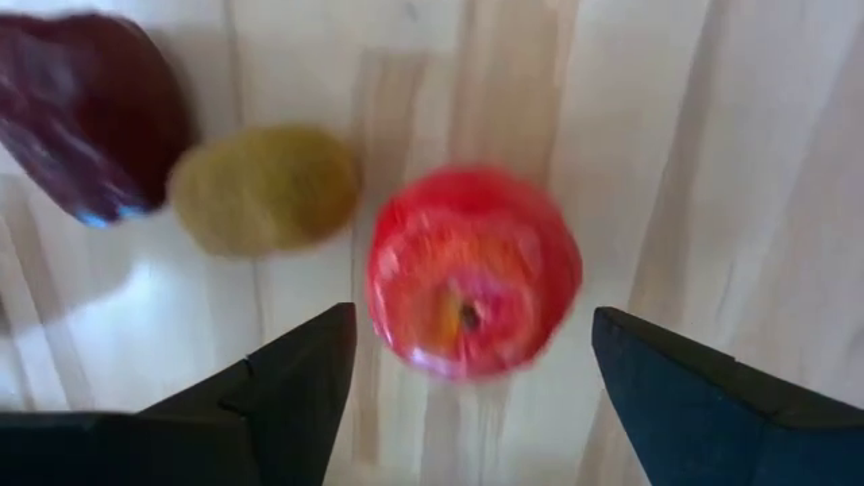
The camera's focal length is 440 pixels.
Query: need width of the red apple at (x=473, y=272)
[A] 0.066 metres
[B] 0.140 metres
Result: A
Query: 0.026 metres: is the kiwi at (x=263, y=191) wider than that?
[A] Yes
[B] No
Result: A
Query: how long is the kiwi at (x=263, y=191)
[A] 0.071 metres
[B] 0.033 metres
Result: A
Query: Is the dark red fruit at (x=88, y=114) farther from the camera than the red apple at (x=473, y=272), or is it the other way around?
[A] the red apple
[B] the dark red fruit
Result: B
